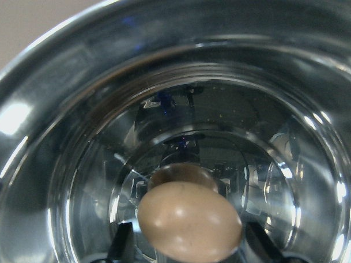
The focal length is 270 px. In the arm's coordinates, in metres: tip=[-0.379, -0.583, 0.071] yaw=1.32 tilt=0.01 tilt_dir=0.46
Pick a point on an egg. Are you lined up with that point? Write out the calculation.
Egg: at (190, 222)
Spot straight below the gripper: (188, 234)
Error right in the picture ~ -0.001 m
Error up in the picture ~ 0.019 m
Picture right, in the arm's axes = (cos(yaw), sin(yaw)) = (cos(1.32), sin(1.32)) = (0.248, 0.969)
Picture up, in the arm's axes = (-sin(yaw), cos(yaw)) = (-0.969, 0.248)
Move = error right * picture right + error up * picture up = -0.001 * (0.248, 0.969) + 0.019 * (-0.969, 0.248) = (-0.019, 0.004) m
Target = tip + move = (-0.379, -0.583) + (-0.019, 0.004) = (-0.398, -0.579) m
Distance to move = sqrt((-0.019)**2 + 0.004**2) = 0.019 m
Lined up (within 0.02 m)? 0.019 < 0.02, so yes
